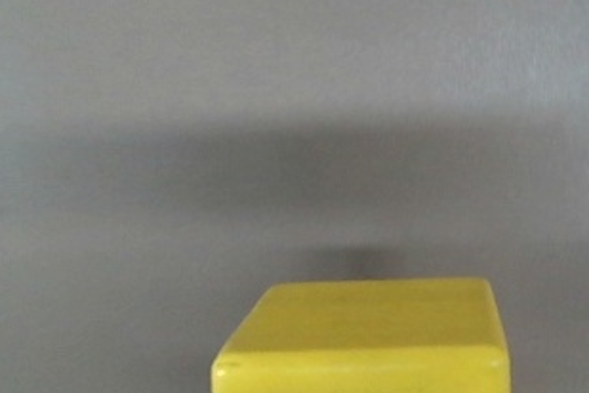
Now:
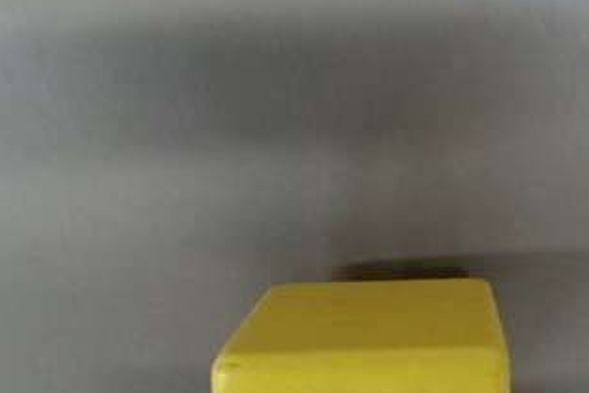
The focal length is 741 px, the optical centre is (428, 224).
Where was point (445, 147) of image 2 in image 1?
[585, 162]
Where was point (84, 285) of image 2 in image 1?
[310, 242]
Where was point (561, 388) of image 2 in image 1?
out of view
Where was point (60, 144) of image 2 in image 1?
[311, 138]
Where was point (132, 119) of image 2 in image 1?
[367, 125]
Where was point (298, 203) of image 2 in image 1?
[476, 193]
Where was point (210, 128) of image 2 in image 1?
[422, 136]
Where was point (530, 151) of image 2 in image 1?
out of view
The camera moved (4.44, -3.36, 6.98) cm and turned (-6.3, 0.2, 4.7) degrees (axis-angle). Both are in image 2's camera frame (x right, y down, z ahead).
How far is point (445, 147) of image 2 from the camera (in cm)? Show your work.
Same point in image 1: (585, 162)
Lens distortion: small
Corrected for the turn = (585, 162) rotated by (6.3, -0.2, -4.7) degrees = (576, 66)
Parallax in x = 576 - 445 = 131 px
Pixels from centre = 576 - 428 = 148 px
Depth = (focal length * move right - pixels from centre * move ahead) / parallax = (741 * 4.44 - 148 * 6.98) / 131 = (3290.04 - 1033.04) / 131 = 2257 / 131 = 17.2 cm
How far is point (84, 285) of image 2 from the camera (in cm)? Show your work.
Same point in image 1: (310, 242)
Lens distortion: small
Corrected for the turn = (310, 242) rotated by (6.3, -0.2, -4.7) degrees = (306, 170)
Parallax in x = 306 - 84 = 222 px
Pixels from centre = 306 - 428 = -122 px
Depth = (focal length * move right - pixels from centre * move ahead) / parallax = (741 * 4.44 - (-122) * 6.98) / 222 = (3290.04 - (-851.56)) / 222 = 4141.6 / 222 = 18.7 cm
